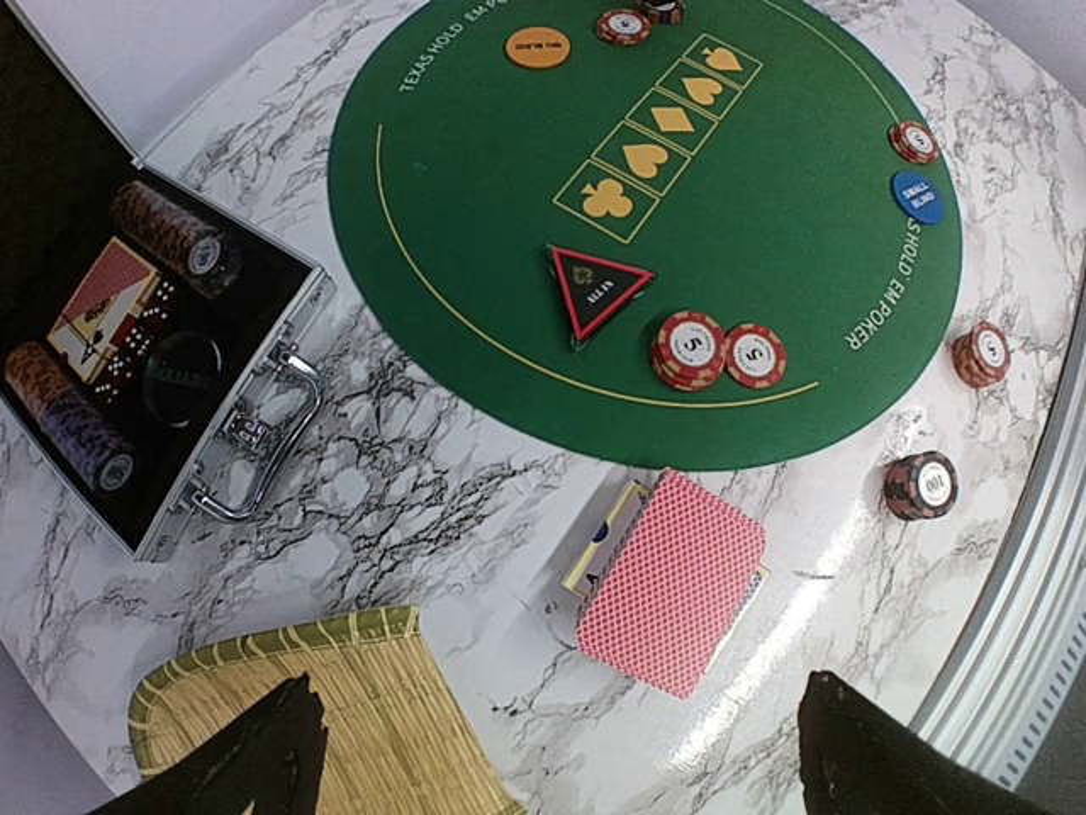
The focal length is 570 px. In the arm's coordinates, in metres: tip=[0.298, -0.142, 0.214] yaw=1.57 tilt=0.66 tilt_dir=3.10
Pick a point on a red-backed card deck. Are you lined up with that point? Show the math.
Red-backed card deck: pixel (657, 615)
Where the gripper would land, going straight down: (547, 608)
Offset right in the picture ≈ 0.052 m
Offset up in the picture ≈ -0.001 m
Picture right, in the arm's axes = (cos(yaw), sin(yaw)) = (cos(1.57), sin(1.57)) = (0.001, 1.000)
Picture up, in the arm's axes = (-sin(yaw), cos(yaw)) = (-1.000, 0.001)
Move = offset right × picture right + offset up × picture up = 0.052 × (0.001, 1.000) + (-0.001) × (-1.000, 0.001) = (0.001, 0.052) m
New position = tip + move = (0.298, -0.142) + (0.001, 0.052) = (0.299, -0.090) m
Distance to move = √(0.001² + 0.052²) = 0.052 m
Lined up (within 0.02 m)? 0.052 ≥ 0.02, so no
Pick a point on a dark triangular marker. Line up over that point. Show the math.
Dark triangular marker: pixel (598, 284)
Where the gripper would land, going straight down: (547, 608)
Offset right in the picture ≈ 0.031 m
Offset up in the picture ≈ 0.180 m
Picture right, in the arm's axes = (cos(yaw), sin(yaw)) = (cos(1.57), sin(1.57)) = (0.001, 1.000)
Picture up, in the arm's axes = (-sin(yaw), cos(yaw)) = (-1.000, 0.001)
Move = offset right × picture right + offset up × picture up = 0.031 × (0.001, 1.000) + 0.180 × (-1.000, 0.001) = (-0.180, 0.031) m
New position = tip + move = (0.298, -0.142) + (-0.180, 0.031) = (0.118, -0.111) m
Distance to move = √((-0.180)² + 0.031²) = 0.183 m
Lined up before the move (within 0.02 m)? 0.183 ≥ 0.02, so no
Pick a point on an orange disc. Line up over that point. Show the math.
Orange disc: pixel (537, 46)
Where the gripper would land, going straight down: (547, 608)
Offset right in the picture ≈ -0.005 m
Offset up in the picture ≈ 0.396 m
Picture right, in the arm's axes = (cos(yaw), sin(yaw)) = (cos(1.57), sin(1.57)) = (0.001, 1.000)
Picture up, in the arm's axes = (-sin(yaw), cos(yaw)) = (-1.000, 0.001)
Move = offset right × picture right + offset up × picture up = -0.005 × (0.001, 1.000) + 0.396 × (-1.000, 0.001) = (-0.396, -0.005) m
New position = tip + move = (0.298, -0.142) + (-0.396, -0.005) = (-0.098, -0.147) m
Distance to move = √((-0.396)² + (-0.005)²) = 0.396 m
Lined up before the move (within 0.02 m)? 0.396 ≥ 0.02, so no
